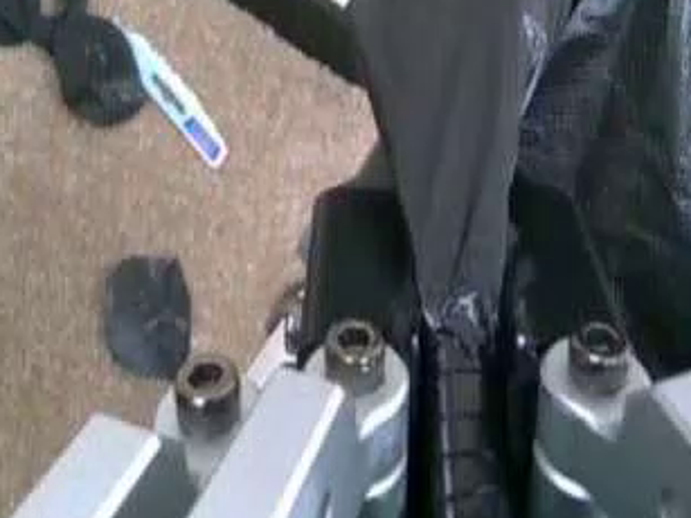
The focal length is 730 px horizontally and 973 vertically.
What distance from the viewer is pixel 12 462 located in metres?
0.413

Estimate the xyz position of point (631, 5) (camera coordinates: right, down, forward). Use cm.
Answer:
(5.4, -3.6, 13.2)

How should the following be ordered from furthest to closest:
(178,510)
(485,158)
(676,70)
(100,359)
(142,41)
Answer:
1. (142,41)
2. (100,359)
3. (676,70)
4. (485,158)
5. (178,510)

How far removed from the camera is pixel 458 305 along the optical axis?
0.326 ft

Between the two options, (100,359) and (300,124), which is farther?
(300,124)

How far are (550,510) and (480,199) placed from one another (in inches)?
1.28

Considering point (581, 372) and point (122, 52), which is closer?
point (581, 372)

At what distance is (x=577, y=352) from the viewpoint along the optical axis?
8.6 cm

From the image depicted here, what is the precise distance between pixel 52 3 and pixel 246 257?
0.615 feet

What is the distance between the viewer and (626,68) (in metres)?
0.132

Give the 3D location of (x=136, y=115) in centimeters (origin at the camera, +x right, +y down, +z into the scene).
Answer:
(-14.4, -7.5, 50.6)

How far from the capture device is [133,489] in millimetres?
74

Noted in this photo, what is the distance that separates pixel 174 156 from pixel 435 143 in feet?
1.432

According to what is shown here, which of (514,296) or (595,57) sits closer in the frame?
(514,296)

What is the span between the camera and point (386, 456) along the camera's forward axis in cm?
8.8

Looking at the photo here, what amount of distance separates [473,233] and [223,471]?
0.149 ft

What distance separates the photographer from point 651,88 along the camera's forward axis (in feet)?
0.426

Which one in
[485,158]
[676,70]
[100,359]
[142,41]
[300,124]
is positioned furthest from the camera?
[300,124]

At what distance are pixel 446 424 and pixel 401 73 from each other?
1.63 inches

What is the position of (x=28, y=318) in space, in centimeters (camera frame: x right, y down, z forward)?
(-18.5, 2.5, 43.4)

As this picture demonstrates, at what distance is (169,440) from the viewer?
8.1 cm

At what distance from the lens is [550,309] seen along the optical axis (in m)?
0.095
